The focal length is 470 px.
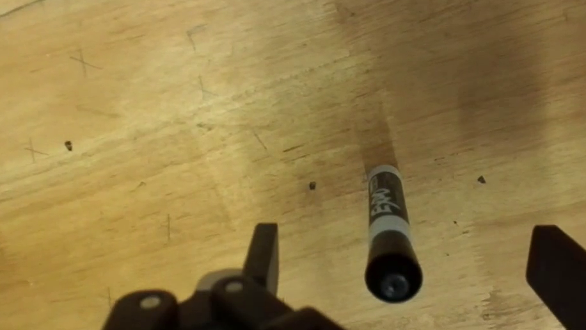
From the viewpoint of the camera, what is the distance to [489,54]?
232mm

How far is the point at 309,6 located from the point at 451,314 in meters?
0.19

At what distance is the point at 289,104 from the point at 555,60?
0.14 meters

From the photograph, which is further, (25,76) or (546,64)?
(25,76)

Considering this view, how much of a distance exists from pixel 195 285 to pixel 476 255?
0.17 m

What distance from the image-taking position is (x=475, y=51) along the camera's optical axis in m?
0.23

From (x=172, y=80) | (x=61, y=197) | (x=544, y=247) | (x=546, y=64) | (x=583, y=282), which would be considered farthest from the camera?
(x=61, y=197)

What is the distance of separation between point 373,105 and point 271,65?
5.8cm

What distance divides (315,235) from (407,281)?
128 mm

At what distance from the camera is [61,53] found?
10.42 inches

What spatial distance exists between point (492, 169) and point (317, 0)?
127mm

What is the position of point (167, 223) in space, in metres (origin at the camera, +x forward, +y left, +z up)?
(0.282, 0.074, -0.035)

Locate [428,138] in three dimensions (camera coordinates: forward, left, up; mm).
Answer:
(247, -72, 14)

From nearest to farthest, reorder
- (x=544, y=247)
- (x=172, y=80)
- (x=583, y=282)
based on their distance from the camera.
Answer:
(x=583, y=282) → (x=544, y=247) → (x=172, y=80)

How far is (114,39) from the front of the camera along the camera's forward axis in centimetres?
25.8

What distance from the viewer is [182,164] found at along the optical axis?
0.27 metres

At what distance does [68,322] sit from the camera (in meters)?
0.31

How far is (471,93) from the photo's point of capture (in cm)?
23.8

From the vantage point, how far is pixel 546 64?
0.751 ft

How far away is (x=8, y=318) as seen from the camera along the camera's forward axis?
1.041 ft

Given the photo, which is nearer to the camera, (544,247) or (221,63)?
(544,247)

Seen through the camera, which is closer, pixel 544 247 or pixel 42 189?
pixel 544 247

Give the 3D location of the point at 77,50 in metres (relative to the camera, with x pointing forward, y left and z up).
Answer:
(0.263, 0.116, 0.062)
